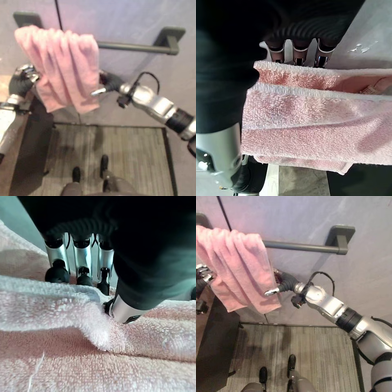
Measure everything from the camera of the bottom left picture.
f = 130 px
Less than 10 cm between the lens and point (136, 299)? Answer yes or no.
yes
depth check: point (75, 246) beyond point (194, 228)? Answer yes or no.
yes
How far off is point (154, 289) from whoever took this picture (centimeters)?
roughly 6 cm
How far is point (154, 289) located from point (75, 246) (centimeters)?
roughly 10 cm
